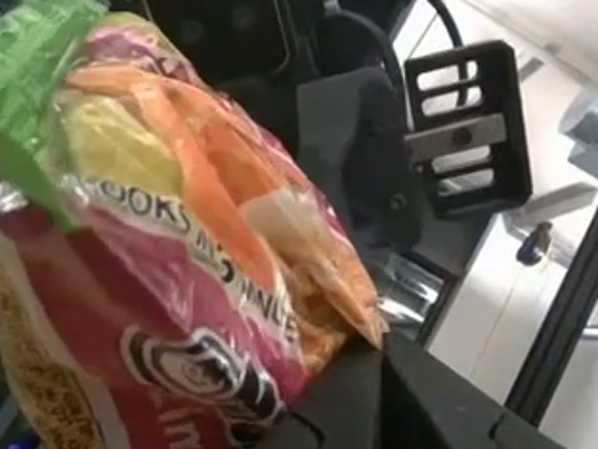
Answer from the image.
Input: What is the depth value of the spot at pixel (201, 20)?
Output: Around 8.4 in.
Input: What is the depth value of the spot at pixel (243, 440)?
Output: Around 3.6 in.
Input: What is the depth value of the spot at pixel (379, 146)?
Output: Around 7.7 in.
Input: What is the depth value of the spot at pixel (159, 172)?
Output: Around 3.8 in.
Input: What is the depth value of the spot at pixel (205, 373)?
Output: Around 3.5 in.
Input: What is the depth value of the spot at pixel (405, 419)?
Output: Around 3.2 in.
